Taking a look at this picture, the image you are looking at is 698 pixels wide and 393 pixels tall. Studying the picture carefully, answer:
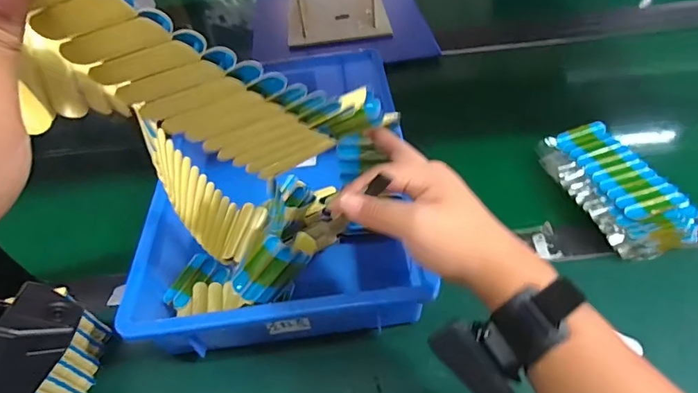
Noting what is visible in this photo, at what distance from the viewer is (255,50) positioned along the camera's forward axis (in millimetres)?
875

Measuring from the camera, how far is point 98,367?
466mm

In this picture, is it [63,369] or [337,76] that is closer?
[63,369]

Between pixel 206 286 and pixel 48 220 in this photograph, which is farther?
pixel 48 220

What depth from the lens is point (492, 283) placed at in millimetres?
288

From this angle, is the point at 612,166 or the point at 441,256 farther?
the point at 612,166

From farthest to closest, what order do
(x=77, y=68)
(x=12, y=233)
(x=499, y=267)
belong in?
1. (x=12, y=233)
2. (x=499, y=267)
3. (x=77, y=68)

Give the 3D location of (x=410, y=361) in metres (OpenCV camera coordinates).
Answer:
(0.060, 0.157, 0.434)

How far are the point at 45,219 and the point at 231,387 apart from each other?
1.327 ft

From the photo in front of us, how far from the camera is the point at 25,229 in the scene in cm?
63.0

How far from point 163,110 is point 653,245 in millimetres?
488

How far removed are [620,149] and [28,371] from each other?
22.73 inches

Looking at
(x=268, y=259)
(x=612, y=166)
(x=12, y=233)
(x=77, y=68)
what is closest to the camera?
(x=77, y=68)

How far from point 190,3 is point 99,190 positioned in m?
0.727

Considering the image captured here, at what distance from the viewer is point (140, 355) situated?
46.6 centimetres

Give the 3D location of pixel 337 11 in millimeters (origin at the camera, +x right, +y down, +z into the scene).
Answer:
(-22, -388, 920)

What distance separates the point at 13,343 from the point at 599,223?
50.4 cm

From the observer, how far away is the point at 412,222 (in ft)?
0.966

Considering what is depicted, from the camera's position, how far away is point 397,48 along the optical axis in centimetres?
81.5

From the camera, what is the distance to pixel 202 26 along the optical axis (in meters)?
1.261

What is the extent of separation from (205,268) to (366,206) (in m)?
0.250

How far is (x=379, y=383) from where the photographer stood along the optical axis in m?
0.426

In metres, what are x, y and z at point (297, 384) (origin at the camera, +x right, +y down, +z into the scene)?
(-0.048, 0.178, 0.436)
